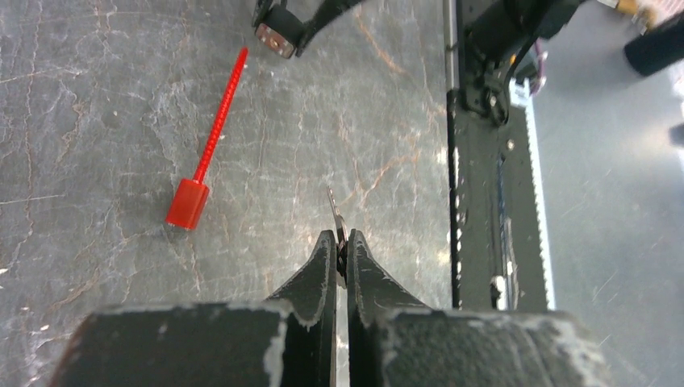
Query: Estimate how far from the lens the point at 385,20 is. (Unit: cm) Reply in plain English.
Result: 39.0 centimeters from the camera.
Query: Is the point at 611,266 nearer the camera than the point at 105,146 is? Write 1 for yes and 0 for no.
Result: 0
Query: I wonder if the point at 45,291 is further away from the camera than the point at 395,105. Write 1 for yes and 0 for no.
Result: 0
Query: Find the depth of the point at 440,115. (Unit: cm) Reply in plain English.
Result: 38.3 centimeters, roughly.
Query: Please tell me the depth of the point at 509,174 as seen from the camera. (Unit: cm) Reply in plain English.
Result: Roughly 39.5 centimeters from the viewpoint.
